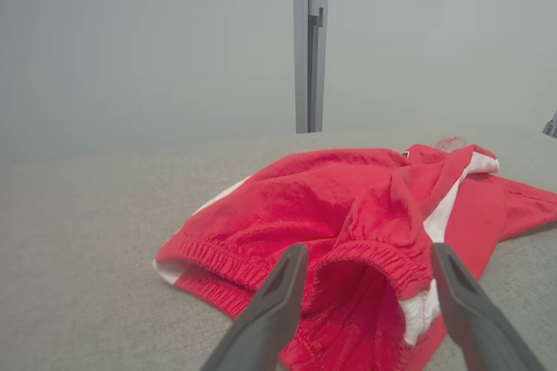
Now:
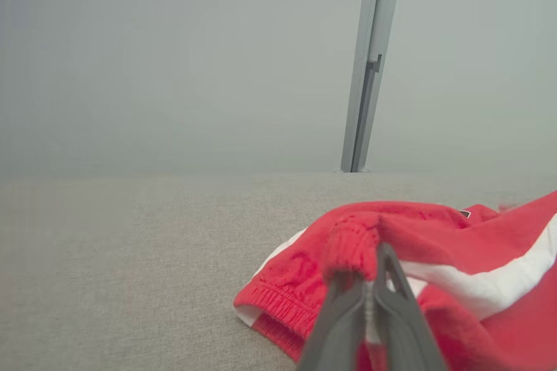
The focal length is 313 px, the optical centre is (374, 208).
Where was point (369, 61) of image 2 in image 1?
[311, 15]
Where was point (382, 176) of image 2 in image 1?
[330, 133]
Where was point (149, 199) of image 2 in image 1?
[71, 176]
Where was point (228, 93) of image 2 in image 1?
[160, 62]
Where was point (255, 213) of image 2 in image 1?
[186, 178]
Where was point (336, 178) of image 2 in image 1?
[279, 139]
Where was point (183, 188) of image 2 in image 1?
[109, 162]
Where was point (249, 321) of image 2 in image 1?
[173, 278]
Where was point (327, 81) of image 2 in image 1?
[268, 40]
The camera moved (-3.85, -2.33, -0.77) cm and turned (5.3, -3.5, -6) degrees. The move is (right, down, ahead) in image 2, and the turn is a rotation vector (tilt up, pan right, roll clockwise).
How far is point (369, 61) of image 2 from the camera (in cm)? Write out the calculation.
In image 1: (311, 15)
Lens distortion: small
Without the rotation = (311, 15) rotated by (-5.3, 3.5, 6) degrees = (351, 50)
Parallax in x = 351 − 369 = -18 px
Pixels from centre = 351 − 374 = -23 px
Depth = (focal length × move right − pixels from centre × move ahead) / parallax = (313 × (-3.85) − (-23) × (-0.77)) / (-18) = (-1205.05 − 17.71) / (-18) = -1222.76 / (-18) = 67.9 cm
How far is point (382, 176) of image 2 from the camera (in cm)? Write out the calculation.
In image 1: (330, 133)
Lens distortion: small
Without the rotation = (330, 133) rotated by (-5.3, 3.5, 6) degrees = (356, 160)
Parallax in x = 356 − 382 = -26 px
Pixels from centre = 356 − 374 = -18 px
Depth = (focal length × move right − pixels from centre × move ahead) / parallax = (313 × (-3.85) − (-18) × (-0.77)) / (-26) = (-1205.05 − 13.86) / (-26) = -1218.91 / (-26) = 46.9 cm
